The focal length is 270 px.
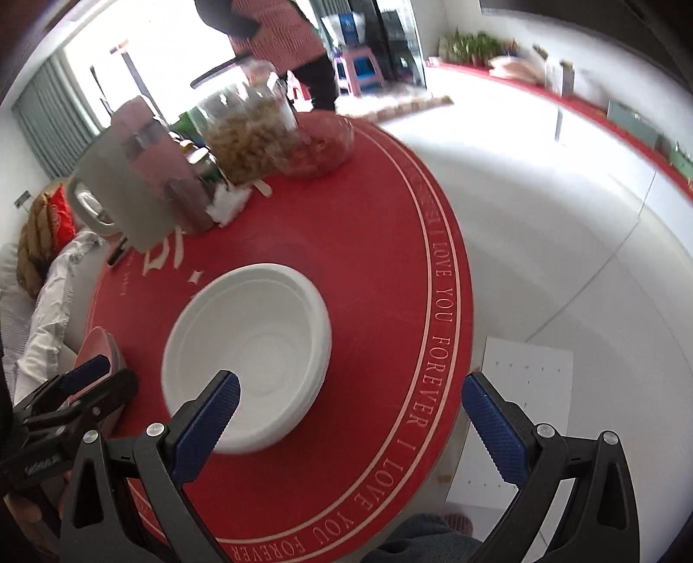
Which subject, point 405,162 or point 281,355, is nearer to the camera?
point 281,355

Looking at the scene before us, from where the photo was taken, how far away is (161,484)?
0.132 ft

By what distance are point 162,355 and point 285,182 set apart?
276 millimetres

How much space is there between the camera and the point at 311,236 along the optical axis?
26.7 centimetres

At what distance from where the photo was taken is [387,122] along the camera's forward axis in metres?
1.340

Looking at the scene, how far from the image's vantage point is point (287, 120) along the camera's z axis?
348 millimetres

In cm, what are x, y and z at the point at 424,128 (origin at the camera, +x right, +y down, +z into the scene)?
(41.4, -91.8, 121.7)

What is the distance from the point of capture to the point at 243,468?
157 millimetres

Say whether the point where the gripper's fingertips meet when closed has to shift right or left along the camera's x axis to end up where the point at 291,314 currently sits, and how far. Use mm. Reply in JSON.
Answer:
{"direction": "left", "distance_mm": 42}

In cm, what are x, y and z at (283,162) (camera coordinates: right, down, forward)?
(-8.5, -17.4, 30.9)

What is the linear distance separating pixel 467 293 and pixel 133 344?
1.253 ft

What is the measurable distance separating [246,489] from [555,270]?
33.27 inches

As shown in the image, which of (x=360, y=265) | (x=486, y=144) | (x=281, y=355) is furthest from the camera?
(x=486, y=144)

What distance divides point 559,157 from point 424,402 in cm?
141.1

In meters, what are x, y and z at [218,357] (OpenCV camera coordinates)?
(-0.106, 0.050, 0.194)

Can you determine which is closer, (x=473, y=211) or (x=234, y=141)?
(x=234, y=141)

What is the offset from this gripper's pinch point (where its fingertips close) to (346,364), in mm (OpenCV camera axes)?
(-3, 12, 55)

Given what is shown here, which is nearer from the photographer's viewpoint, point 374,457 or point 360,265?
point 374,457

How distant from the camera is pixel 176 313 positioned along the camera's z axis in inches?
10.31

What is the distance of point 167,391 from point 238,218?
0.251 metres

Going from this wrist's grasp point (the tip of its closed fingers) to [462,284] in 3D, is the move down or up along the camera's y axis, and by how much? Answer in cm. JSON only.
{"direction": "up", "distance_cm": 4.5}

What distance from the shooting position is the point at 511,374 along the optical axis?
0.352 meters

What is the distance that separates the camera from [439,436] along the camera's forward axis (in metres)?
0.142

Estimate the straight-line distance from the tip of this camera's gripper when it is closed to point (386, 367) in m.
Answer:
0.054

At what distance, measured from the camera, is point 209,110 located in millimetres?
299

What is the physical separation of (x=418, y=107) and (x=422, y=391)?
185.8cm

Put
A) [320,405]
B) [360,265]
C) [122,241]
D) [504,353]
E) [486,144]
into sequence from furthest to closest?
[486,144] → [122,241] → [504,353] → [360,265] → [320,405]
